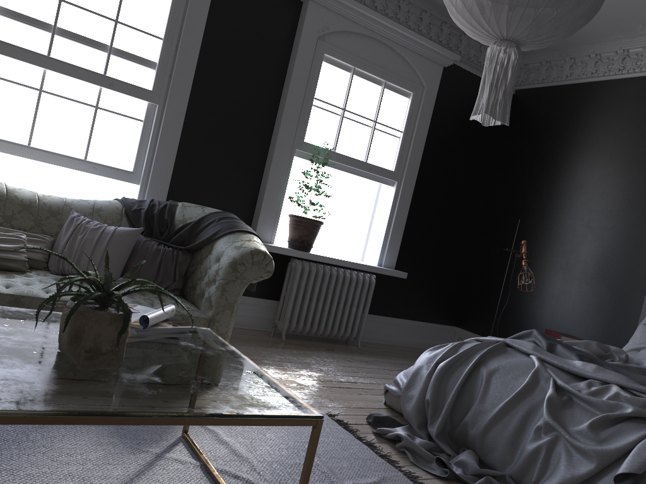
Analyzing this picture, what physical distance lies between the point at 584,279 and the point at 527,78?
2736 mm

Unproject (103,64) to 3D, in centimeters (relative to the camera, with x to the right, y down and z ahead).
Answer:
(-181, -156, 461)

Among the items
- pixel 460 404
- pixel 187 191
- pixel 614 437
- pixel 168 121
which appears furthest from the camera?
pixel 187 191

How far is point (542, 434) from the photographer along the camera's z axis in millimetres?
3054

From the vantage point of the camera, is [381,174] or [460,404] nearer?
[460,404]

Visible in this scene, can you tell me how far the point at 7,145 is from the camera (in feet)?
14.4

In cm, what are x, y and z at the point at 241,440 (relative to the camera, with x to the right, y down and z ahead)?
(-42, 98, 291)

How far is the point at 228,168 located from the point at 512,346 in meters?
3.09

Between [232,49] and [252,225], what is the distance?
1679 millimetres

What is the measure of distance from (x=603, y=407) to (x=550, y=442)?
0.33 m

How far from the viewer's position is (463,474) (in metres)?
3.08

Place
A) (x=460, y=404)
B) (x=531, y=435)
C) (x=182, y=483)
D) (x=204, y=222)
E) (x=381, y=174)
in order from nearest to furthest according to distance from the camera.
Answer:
(x=182, y=483)
(x=531, y=435)
(x=460, y=404)
(x=204, y=222)
(x=381, y=174)

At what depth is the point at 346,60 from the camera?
577cm

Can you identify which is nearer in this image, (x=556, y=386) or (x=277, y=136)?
(x=556, y=386)

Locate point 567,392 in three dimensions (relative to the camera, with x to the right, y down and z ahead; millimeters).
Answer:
(1384, 789, 3167)

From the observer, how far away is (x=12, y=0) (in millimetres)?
4217

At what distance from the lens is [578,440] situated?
288 centimetres

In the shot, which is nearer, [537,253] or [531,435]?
[531,435]

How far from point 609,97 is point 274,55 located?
3.70 meters

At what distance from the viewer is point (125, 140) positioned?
485 centimetres

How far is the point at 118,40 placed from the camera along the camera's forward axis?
465cm

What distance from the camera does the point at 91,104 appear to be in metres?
4.67

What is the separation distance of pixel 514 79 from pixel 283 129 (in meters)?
3.15
